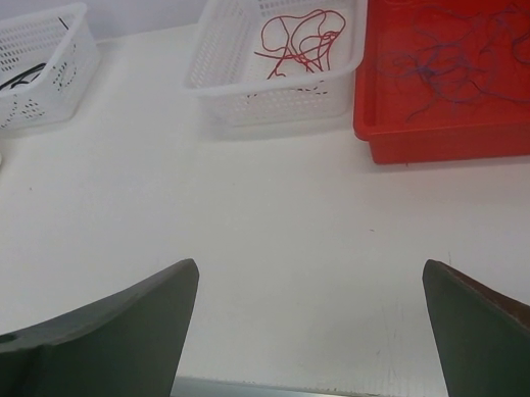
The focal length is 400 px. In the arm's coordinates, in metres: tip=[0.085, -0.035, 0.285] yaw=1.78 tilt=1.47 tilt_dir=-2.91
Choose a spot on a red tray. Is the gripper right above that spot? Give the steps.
Red tray: at (493, 127)
Where the gripper would land: (376, 395)
Gap right in the picture ≈ 0.156 m
Gap up in the picture ≈ 0.249 m
Picture right, in the arm's axes = (cos(yaw), sin(yaw)) = (cos(1.78), sin(1.78)) = (-0.208, 0.978)
Picture up, in the arm's axes = (-sin(yaw), cos(yaw)) = (-0.978, -0.208)
Move = gap right · picture right + gap up · picture up = 0.156 · (-0.208, 0.978) + 0.249 · (-0.978, -0.208) = (-0.276, 0.101) m
New position = tip + move = (0.085, -0.035) + (-0.276, 0.101) = (-0.191, 0.066) m
Distance to move = √((-0.276)² + 0.101²) = 0.294 m
Lined up (within 0.02 m)? 0.294 ≥ 0.02, so no
